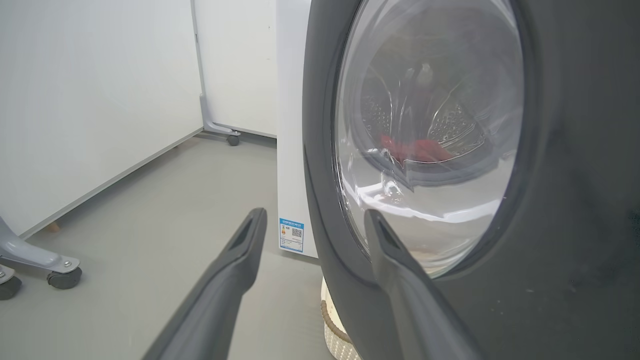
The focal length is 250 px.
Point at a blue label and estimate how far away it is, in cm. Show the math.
Location: (291, 235)
Edge pixels: (279, 235), (303, 236)
Apparent size = sqrt((303 - 279)**2 + (236 - 235)**2) = 24 px
True size ~ 6.1 cm
Distance = focal length * true size / apparent size = 250 * 6.1 / 24 = 63.5 cm
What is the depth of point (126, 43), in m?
0.717
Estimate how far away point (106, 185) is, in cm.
77.4
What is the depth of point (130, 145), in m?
0.828
